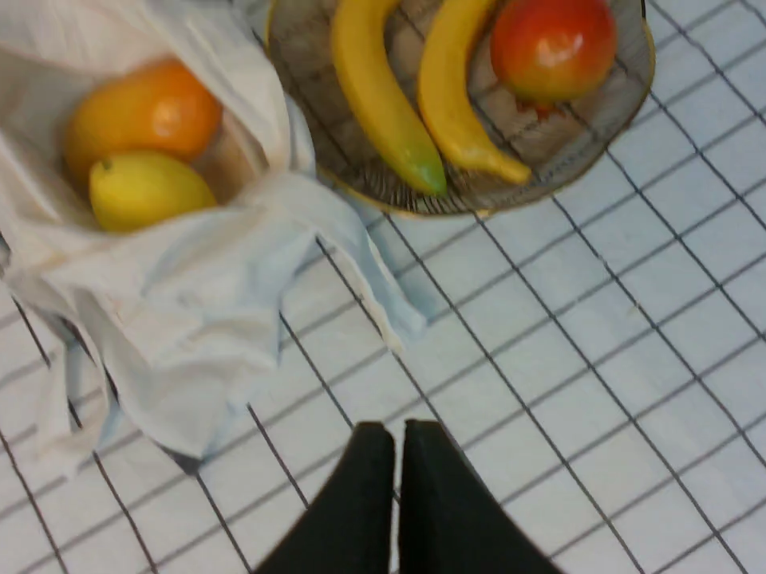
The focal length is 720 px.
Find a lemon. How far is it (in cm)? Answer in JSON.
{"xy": [148, 190], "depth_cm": 39.3}
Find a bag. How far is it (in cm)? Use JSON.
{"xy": [171, 304], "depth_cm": 38.6}
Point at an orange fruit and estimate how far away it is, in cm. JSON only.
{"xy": [143, 119], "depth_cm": 42.7}
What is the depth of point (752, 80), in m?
0.48
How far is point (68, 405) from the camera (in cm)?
45.1
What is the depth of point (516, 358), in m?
0.44
